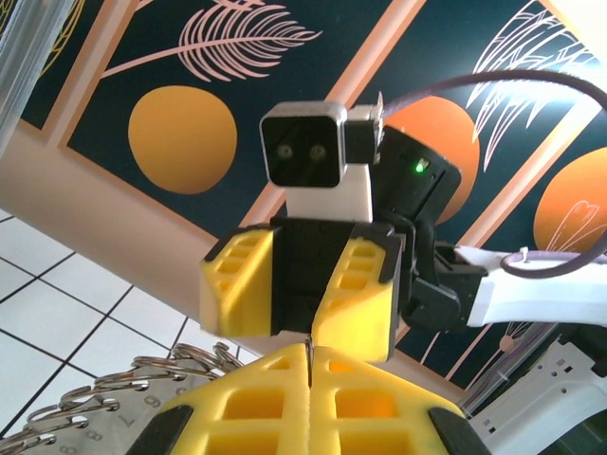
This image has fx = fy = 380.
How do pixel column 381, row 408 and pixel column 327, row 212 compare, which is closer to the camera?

Pixel column 381, row 408 is closest.

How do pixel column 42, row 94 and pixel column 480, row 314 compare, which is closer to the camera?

Pixel column 480, row 314 is closest.

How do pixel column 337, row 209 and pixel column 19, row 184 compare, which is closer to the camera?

Pixel column 337, row 209 is closest.

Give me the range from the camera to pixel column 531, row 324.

The camera is 74.3 centimetres from pixel column 531, row 324.

